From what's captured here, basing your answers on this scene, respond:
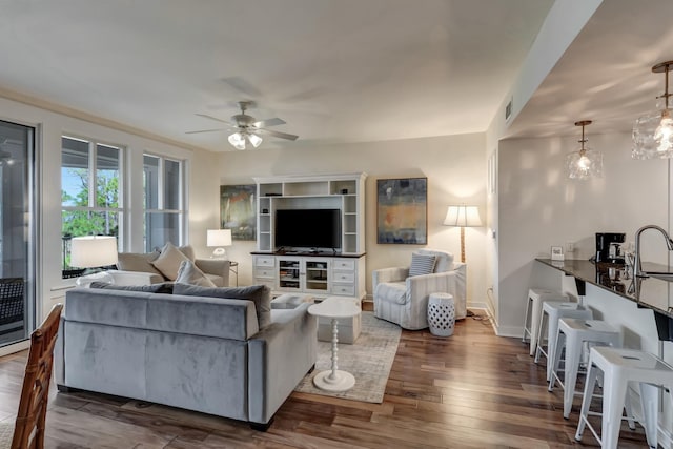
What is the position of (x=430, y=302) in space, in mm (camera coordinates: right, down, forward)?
(1090, 901, 3797)

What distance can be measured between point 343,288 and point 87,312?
10.7ft

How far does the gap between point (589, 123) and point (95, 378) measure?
451cm

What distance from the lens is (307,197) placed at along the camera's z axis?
541 cm

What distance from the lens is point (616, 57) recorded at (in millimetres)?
1750

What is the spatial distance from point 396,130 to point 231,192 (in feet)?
10.5

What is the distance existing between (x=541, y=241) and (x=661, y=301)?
6.46 ft

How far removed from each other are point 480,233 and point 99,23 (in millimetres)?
4766

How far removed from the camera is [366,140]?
5.24 metres

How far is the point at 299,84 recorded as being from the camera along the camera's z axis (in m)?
3.12

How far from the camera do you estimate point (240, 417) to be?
2.06 metres

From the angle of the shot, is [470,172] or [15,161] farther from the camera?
[470,172]

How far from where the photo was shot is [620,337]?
89.7 inches

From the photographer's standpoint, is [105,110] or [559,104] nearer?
[559,104]

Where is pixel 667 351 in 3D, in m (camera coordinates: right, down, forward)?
(1.95, 0.75, 1.93)

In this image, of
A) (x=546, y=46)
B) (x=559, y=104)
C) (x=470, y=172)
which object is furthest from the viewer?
(x=470, y=172)

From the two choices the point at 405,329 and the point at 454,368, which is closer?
the point at 454,368

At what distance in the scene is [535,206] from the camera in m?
3.54

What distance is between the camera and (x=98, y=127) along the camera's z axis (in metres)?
4.09

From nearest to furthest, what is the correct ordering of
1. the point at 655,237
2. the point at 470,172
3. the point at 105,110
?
the point at 655,237
the point at 105,110
the point at 470,172

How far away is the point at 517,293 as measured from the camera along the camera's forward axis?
3.62 metres

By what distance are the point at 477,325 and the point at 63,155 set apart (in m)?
5.34

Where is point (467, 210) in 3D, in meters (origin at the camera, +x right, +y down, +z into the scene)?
(1.78, -0.19, 4.46)
